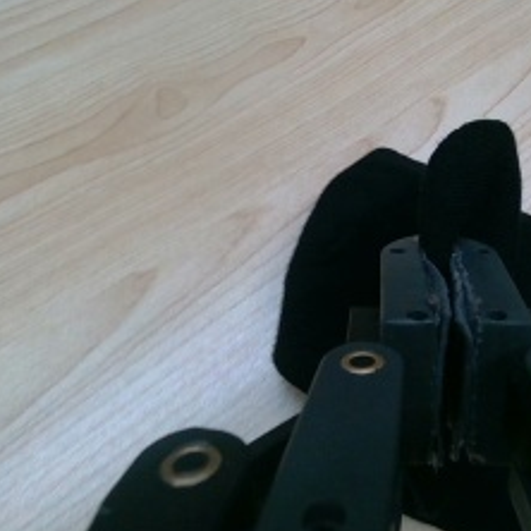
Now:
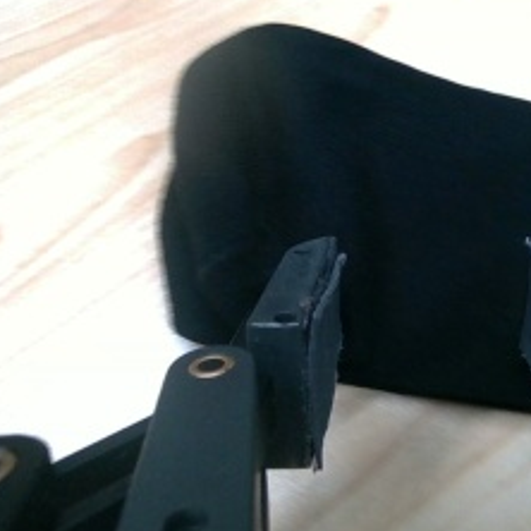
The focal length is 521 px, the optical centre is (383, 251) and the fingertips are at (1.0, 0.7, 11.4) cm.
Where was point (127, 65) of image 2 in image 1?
[115, 194]
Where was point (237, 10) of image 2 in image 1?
[226, 137]
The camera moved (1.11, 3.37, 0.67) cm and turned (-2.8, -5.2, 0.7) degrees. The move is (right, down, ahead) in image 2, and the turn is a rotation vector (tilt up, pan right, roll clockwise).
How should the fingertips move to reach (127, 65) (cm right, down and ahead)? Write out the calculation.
Same point in image 1: (115, 194)
Lens distortion: small
Corrected for the turn = (115, 194) rotated by (2.8, 5.2, -0.7) degrees = (170, 174)
Disparity in y = 174 - 65 = 109 px
Pixels from centre = 174 - 251 = -77 px
Depth = (focal length · move down - pixels from centre · move ahead) / disparity = (521 · 3.37 - (-77) · 0.67) / 109 = (1755.77 - (-51.59)) / 109 = 1807.36 / 109 = 16.6 cm
Right of the camera = (x - centre x) · depth / focal length = (127 - 383) · 16.6 / 521 = -8.2 cm
Down from the camera = (y - centre y) · depth / focal length = (65 - 251) · 16.6 / 521 = -5.9 cm
From the fingertips = (right, down, depth) - fingertips = (-8.2, -5.9, 16.6) - (1.0, 0.7, 11.4) = (-9.2, -6.6, 5.2) cm
Between the fingers? no
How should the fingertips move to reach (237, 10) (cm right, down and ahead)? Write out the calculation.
Same point in image 1: (226, 137)
Lens distortion: small
Corrected for the turn = (226, 137) rotated by (2.8, 5.2, -0.7) degrees = (273, 115)
Disparity in y = 115 - 10 = 105 px
Pixels from centre = 115 - 251 = -136 px
Depth = (focal length · move down - pixels from centre · move ahead) / disparity = (521 · 3.37 - (-136) · 0.67) / 105 = (1755.77 - (-91.12)) / 105 = 1846.89 / 105 = 17.6 cm
Right of the camera = (x - centre x) · depth / focal length = (237 - 383) · 17.6 / 521 = -4.9 cm
Down from the camera = (y - centre y) · depth / focal length = (10 - 251) · 17.6 / 521 = -8.1 cm
From the fingertips = (right, down, depth) - fingertips = (-4.9, -8.1, 17.6) - (1.0, 0.7, 11.4) = (-5.9, -8.8, 6.2) cm
Between the fingers? no
